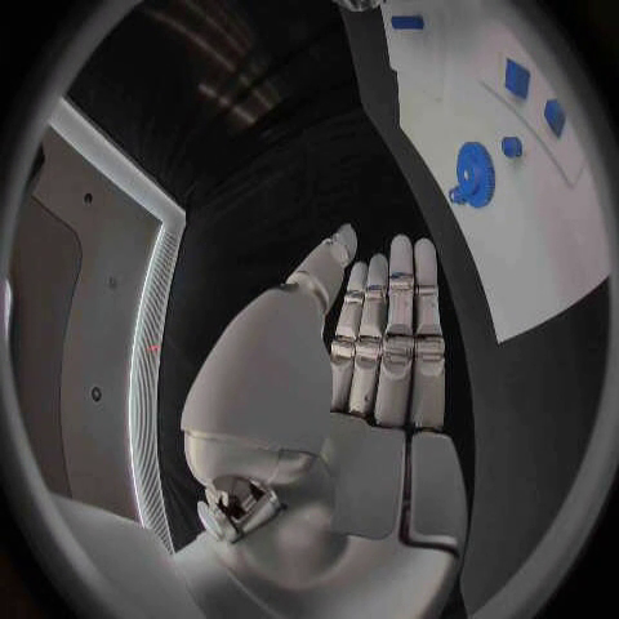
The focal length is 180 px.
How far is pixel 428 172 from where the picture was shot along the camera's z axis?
0.238 metres

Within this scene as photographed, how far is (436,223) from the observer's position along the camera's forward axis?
27.4 centimetres

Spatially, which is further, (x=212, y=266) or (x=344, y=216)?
(x=212, y=266)

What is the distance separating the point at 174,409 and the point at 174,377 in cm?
19.6

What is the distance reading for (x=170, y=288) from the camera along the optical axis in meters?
1.256

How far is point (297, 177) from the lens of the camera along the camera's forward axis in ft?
3.330

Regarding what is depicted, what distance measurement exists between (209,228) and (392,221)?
1.364 metres

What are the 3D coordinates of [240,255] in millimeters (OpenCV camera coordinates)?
(-449, -273, 1031)

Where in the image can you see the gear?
(470, 174)

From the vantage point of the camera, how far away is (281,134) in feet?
3.862

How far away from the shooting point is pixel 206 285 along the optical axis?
1.098 meters

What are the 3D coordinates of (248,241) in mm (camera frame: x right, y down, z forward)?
(-401, -346, 1034)

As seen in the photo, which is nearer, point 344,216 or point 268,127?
point 344,216

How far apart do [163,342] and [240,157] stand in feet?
4.746

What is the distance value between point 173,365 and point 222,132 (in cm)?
155.9

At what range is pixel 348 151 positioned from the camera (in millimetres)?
919

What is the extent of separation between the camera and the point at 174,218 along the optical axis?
4.495ft

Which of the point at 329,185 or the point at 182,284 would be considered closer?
the point at 329,185
